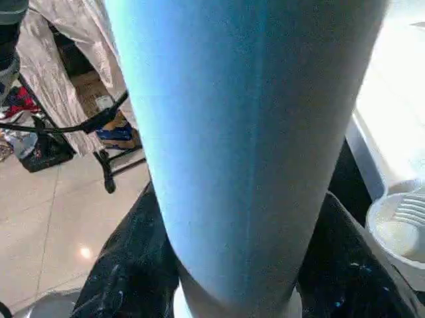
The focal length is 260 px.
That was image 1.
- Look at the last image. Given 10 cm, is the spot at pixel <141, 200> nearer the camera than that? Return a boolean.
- true
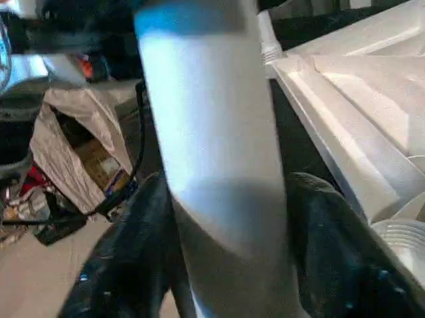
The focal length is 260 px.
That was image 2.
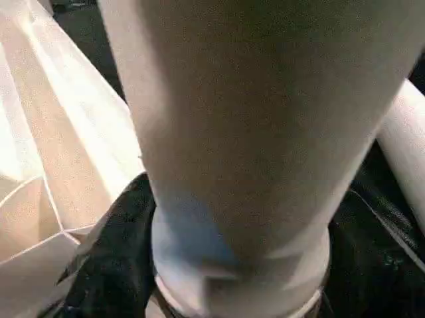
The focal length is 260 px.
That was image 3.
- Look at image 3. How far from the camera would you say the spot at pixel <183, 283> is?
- ~7.4 cm
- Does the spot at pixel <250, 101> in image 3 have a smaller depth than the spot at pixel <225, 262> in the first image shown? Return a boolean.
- true
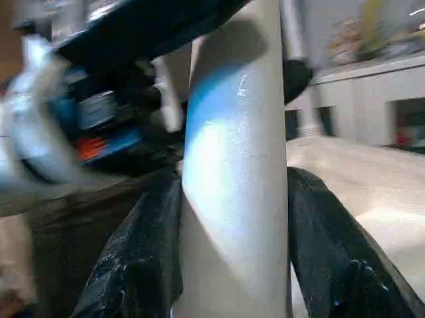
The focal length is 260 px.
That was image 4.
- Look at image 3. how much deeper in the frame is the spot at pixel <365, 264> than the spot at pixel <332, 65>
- ~2.9 cm
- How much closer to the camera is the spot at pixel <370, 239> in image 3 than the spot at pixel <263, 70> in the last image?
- 3.3 cm
